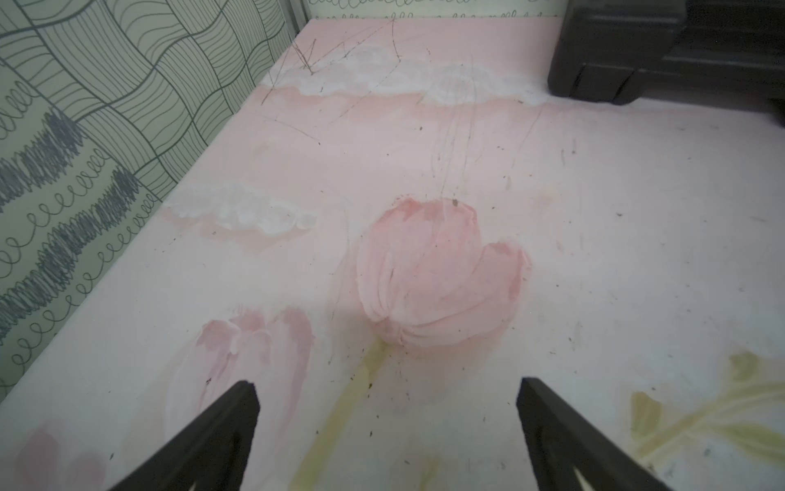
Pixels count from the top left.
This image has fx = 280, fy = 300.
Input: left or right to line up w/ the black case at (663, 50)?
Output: Should be right.
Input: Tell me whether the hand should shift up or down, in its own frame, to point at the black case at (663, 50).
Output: Move the gripper up.
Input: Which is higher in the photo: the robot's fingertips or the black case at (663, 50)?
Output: In the photo, the black case at (663, 50) appears higher than the robot's fingertips.
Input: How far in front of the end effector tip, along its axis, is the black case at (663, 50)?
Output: 17.1 cm ahead.
